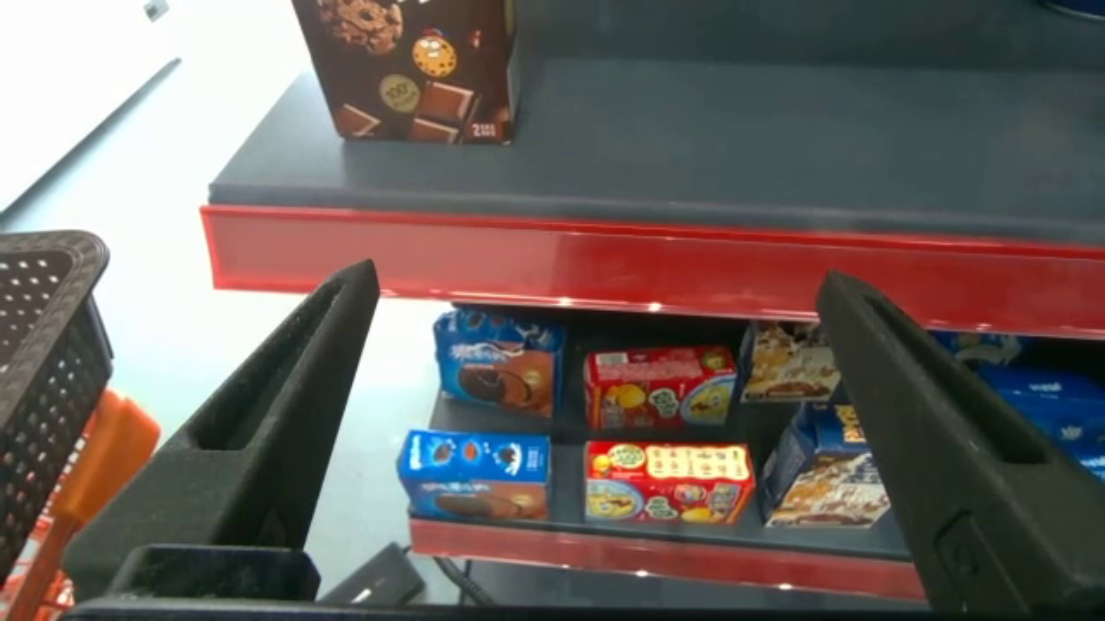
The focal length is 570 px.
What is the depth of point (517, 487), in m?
0.497
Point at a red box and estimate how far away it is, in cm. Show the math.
Pixel: (658, 482)
Edges: (587, 480), (752, 484)
Apparent size = √((752 - 587)² + (484 - 480)²) = 165 px
Real size ≈ 14.4 cm
Distance from the camera = focal length × real size / apparent size = 570 × 14.4 / 165 = 49.7 cm
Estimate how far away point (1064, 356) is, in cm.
52.4
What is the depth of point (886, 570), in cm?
51.9
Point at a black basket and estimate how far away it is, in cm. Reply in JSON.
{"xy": [56, 351], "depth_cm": 27.8}
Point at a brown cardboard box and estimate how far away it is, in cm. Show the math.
Pixel: (408, 54)
Edges: (316, 71), (508, 71)
Apparent size = 508 - 316 = 192 px
Real size ≈ 8.8 cm
Distance from the camera = focal length × real size / apparent size = 570 × 8.8 / 192 = 26.1 cm
